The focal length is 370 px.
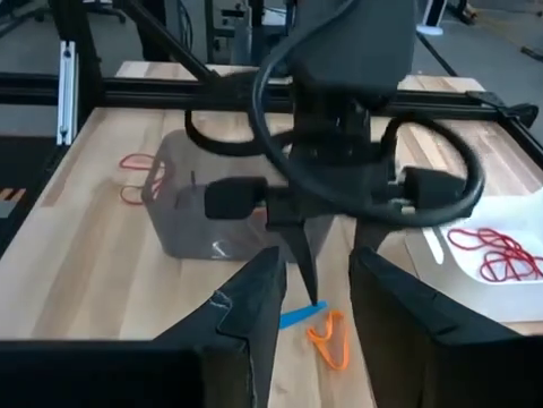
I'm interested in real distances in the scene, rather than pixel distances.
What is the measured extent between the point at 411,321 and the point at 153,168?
364 millimetres

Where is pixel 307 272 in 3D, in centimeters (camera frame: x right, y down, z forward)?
(2.8, 5.3, 28.4)

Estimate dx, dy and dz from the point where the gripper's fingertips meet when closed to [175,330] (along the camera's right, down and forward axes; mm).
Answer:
(-31, 3, -47)

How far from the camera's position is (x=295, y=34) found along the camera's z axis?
16.9 cm

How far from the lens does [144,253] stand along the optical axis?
1.337 feet

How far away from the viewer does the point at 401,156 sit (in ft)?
1.864

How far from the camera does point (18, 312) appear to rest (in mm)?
351

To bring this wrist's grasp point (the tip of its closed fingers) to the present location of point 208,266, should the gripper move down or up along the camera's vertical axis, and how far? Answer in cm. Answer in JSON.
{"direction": "down", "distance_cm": 4.9}

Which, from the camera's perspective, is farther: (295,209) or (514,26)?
(514,26)

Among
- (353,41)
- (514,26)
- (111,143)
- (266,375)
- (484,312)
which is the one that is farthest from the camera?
(514,26)

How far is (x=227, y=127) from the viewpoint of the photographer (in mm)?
603

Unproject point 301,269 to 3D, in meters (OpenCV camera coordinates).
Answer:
(0.023, 0.050, 0.284)

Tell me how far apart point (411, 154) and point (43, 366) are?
59.7 cm

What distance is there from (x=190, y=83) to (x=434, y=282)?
0.528 m

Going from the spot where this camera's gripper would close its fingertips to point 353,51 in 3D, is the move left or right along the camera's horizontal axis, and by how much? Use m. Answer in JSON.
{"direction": "right", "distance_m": 0.023}

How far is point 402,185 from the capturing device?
0.262 metres

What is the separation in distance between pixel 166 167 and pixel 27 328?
8.07 inches

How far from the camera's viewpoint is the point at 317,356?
332 mm

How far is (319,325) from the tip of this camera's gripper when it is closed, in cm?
26.6

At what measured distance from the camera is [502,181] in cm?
53.5

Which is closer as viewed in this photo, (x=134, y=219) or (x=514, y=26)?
(x=134, y=219)

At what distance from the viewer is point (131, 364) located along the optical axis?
0.035 meters

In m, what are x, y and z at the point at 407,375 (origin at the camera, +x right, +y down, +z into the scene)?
(0.026, 0.032, 0.069)

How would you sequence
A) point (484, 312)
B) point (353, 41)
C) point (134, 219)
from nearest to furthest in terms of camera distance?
point (353, 41), point (484, 312), point (134, 219)

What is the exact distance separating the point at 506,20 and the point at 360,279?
528.5 centimetres

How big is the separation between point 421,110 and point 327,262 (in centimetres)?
39.6

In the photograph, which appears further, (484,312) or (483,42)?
(483,42)
